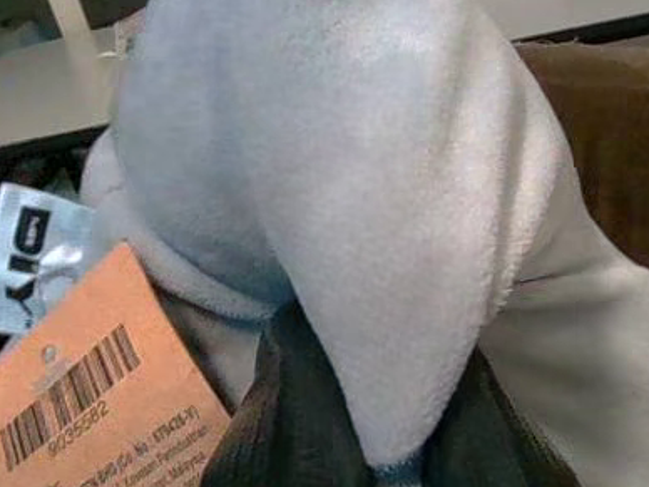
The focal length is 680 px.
**Please report the distance between the lens and the white label at (30, 258). In millimeters, please. Leave out the unit.**
128

**Please report the distance between the lens and the point at (263, 139). In millimeters, please. Leave out the unit.**
81

**Please report the distance between the lens and the orange barcode tag at (97, 459). In millimeters, please. Leave out the unit.**
104

**Please report the distance between the lens and the point at (457, 482). In millimeters, please. Leave out the unit.**
62

**Please report the distance between the lens and the point at (241, 81). In millimeters, please. Leave out the unit.**
83

**Please report the distance between the lens and the point at (537, 348). In millimeters, please. Leave out the unit.**
120

**distance camera the point at (484, 178)
In millimeters, please. Leave out the unit.**
73

**60 millimetres — is the point at (320, 22) closer than that to the camera? Answer yes or no.**
No

